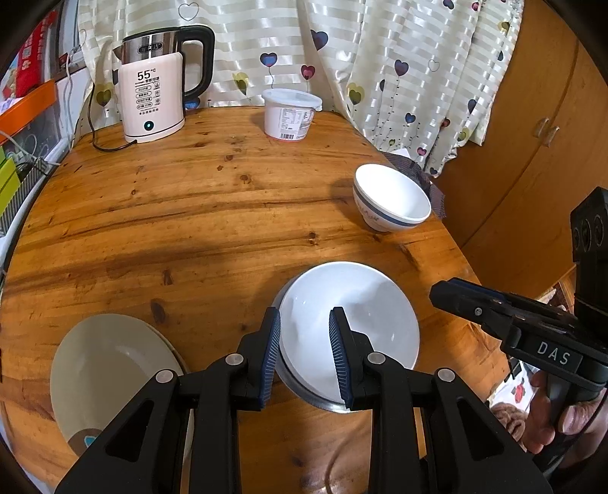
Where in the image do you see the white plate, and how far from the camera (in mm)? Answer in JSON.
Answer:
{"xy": [364, 315], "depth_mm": 172}

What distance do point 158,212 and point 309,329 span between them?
0.245 metres

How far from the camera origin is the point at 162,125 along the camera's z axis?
35.3 centimetres

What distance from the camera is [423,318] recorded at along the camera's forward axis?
245 millimetres

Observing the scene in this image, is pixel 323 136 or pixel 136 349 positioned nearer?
pixel 136 349

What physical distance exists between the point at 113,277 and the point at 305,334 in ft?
0.713

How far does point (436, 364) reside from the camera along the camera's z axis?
0.698 ft

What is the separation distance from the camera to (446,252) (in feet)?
1.068

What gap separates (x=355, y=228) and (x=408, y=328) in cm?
17.4

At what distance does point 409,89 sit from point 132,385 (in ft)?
3.426

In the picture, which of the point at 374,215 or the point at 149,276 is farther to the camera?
the point at 374,215

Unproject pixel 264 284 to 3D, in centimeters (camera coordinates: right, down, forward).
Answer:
(-3.8, 3.1, 23.4)

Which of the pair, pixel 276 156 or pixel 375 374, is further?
pixel 276 156

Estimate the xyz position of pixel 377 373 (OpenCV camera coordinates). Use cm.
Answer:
(2.7, 4.2, 7.1)

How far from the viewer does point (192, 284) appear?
21.6 cm

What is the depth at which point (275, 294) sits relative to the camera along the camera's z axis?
0.757ft

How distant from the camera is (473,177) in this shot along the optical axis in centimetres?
76.6

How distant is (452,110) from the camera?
642 millimetres
